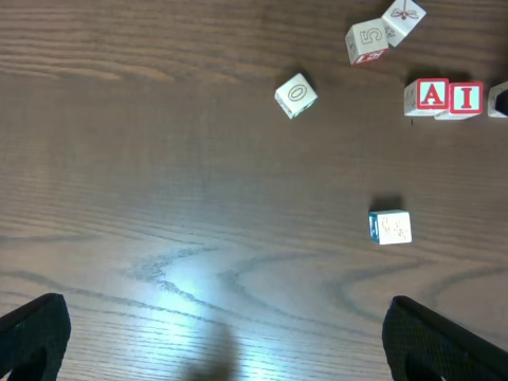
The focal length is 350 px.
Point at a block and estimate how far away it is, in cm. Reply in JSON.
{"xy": [294, 95], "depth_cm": 34.0}
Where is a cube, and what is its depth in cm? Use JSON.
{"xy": [391, 221], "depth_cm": 33.3}
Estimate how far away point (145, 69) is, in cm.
38.6
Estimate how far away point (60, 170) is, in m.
0.399
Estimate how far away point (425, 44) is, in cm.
35.5
